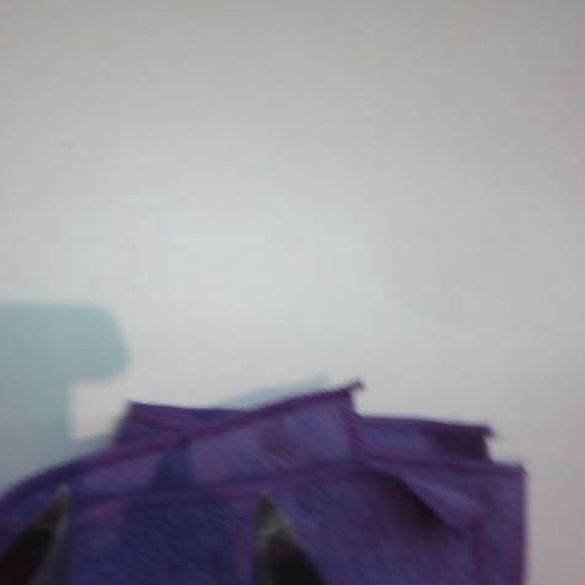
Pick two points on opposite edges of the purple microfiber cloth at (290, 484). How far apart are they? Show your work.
True size ≈ 17.1 cm
Endpoints: (18, 484), (523, 484)
Apparent size = 523 - 18 = 505 px
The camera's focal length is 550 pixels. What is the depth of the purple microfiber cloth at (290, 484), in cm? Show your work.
Depth = focal length · true size / apparent size = 550 · 17.1 / 505 = 18.6 cm
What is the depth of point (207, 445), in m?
0.168
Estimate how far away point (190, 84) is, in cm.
23.5
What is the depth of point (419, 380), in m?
0.214
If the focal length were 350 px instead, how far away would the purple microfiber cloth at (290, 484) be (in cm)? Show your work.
Depth = focal length · true size / apparent size = 350 · 17.1 / 505 = 11.9 cm
